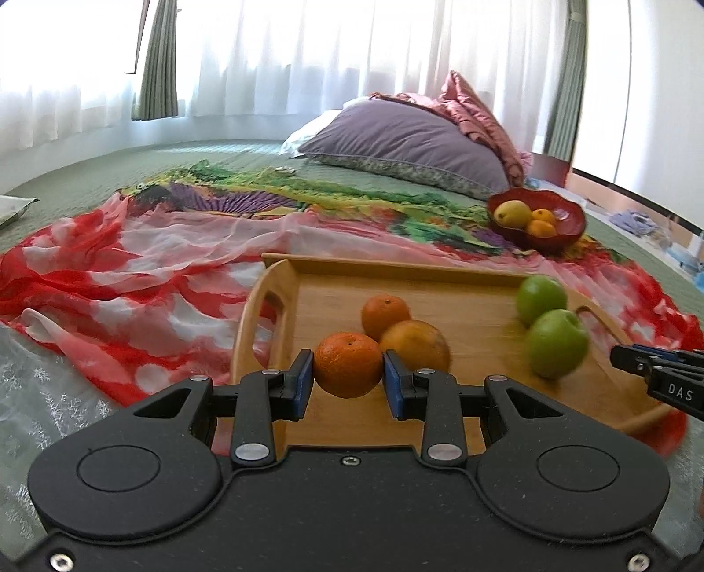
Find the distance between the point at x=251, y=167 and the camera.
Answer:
Approximately 873 millimetres.
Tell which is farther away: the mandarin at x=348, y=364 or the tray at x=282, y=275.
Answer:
The tray.
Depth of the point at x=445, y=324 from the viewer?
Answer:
Approximately 291 millimetres.
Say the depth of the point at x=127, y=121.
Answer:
Approximately 1206 millimetres.
